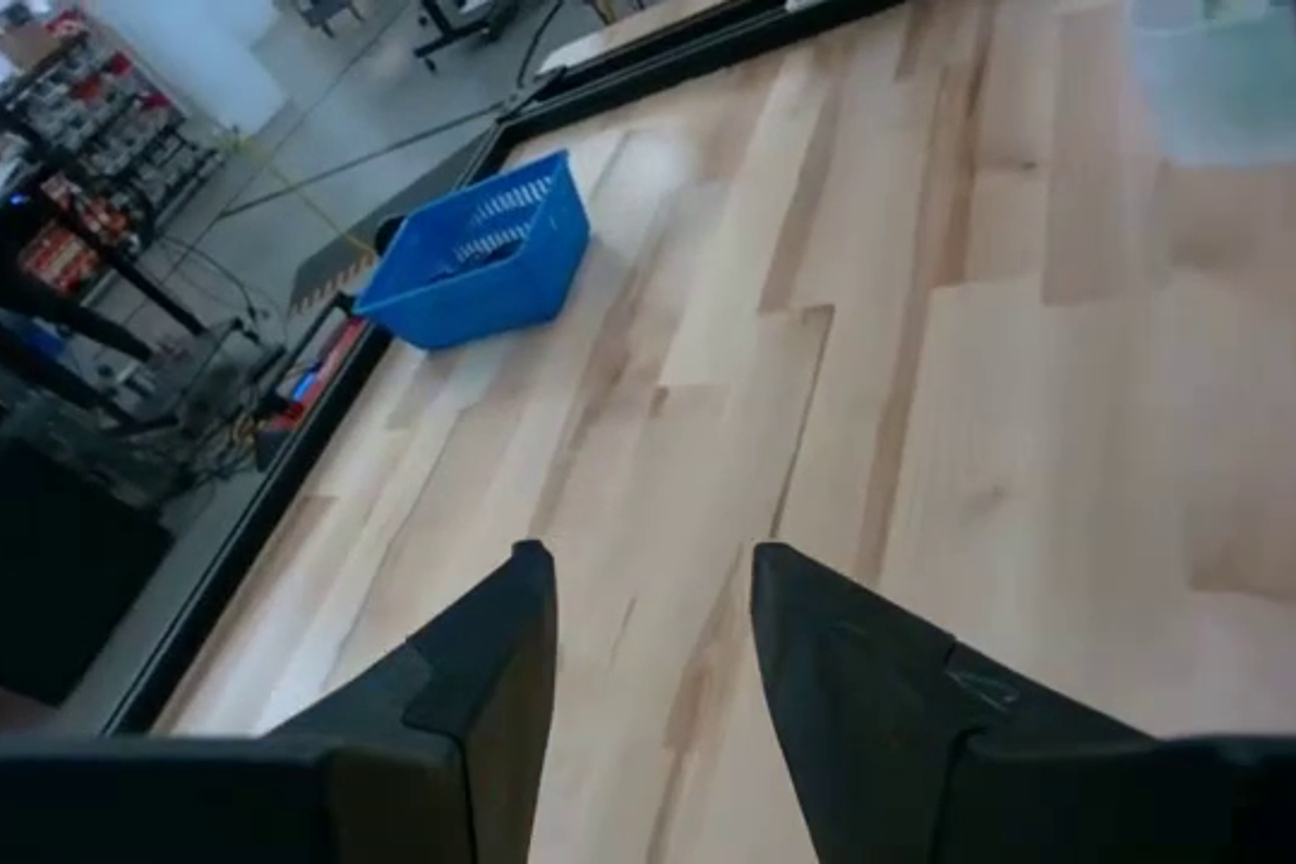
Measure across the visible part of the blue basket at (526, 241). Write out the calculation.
Actual size ≈ 16.5 cm
Edges: (359, 311), (587, 223)
Size in the image = √((587 − 359)² + (311 − 223)²) = 244 px
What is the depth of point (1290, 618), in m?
0.21
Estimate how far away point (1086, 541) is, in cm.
24.6
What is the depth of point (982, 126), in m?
0.40
